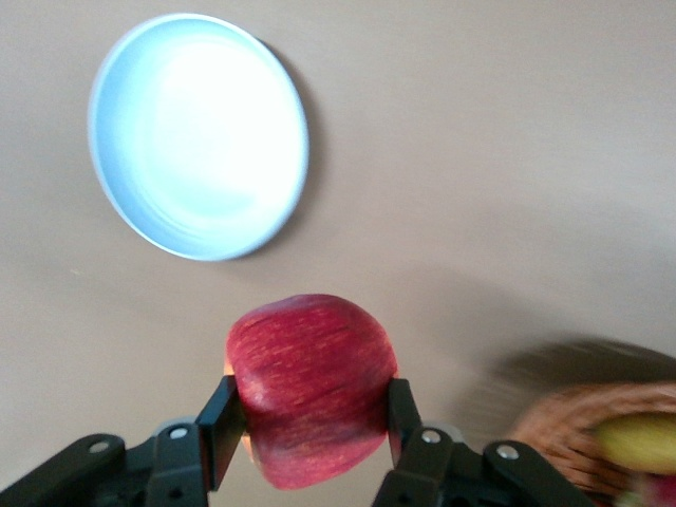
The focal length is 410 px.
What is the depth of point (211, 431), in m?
0.12
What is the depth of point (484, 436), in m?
0.38
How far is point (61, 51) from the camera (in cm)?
37.2
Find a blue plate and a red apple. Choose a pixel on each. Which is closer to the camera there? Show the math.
Blue plate: at (201, 137), depth ≈ 35.7 cm
Red apple: at (312, 386), depth ≈ 13.0 cm
Depths: 13.0 < 35.7
Answer: red apple
